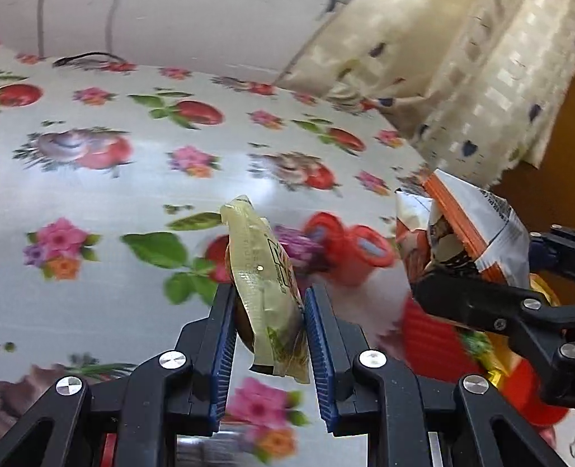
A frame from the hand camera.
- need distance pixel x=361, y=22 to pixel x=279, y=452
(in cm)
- 58.7 cm
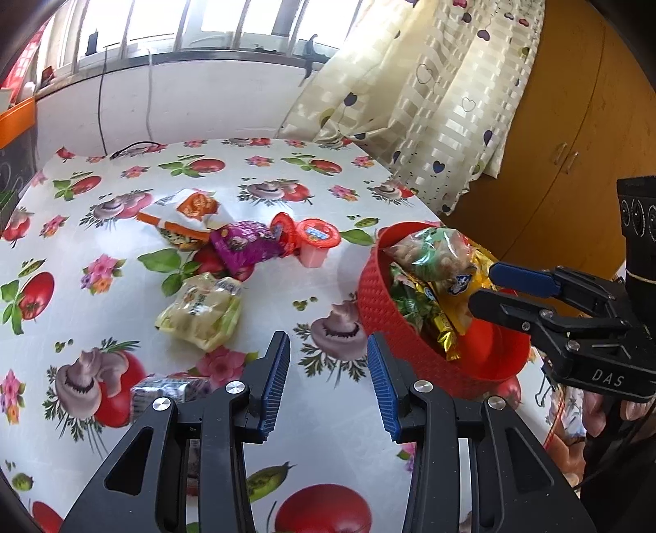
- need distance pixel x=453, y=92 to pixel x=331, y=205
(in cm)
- 59.1 cm
